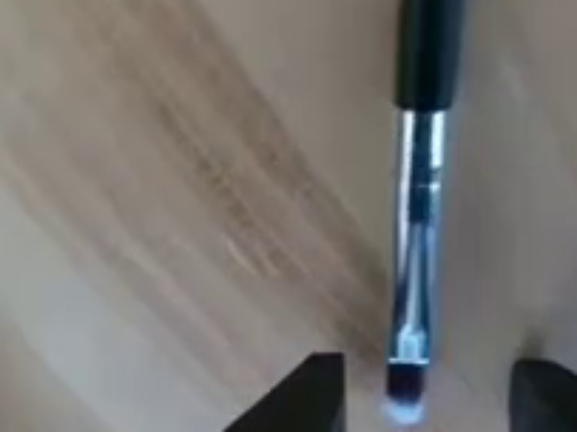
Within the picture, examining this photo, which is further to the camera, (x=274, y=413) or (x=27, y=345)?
(x=27, y=345)

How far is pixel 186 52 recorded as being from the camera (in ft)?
0.316

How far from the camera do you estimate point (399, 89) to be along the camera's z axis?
9.0cm

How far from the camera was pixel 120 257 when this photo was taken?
107 mm

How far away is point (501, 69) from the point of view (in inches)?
3.53

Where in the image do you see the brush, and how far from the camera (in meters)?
(427, 72), 0.088 meters

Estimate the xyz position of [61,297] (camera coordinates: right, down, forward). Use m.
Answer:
(-0.026, 0.010, 0.111)

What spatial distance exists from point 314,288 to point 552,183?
0.028m

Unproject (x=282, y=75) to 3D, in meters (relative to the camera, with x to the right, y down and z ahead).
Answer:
(0.000, -0.014, 0.095)

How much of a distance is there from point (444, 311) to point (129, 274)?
0.119 feet

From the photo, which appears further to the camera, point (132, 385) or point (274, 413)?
point (132, 385)

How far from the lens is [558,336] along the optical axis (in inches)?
3.85

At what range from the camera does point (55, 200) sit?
0.106m

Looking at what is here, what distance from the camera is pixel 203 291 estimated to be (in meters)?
0.106

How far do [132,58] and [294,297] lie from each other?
1.22 inches

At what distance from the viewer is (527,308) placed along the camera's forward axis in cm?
9.8
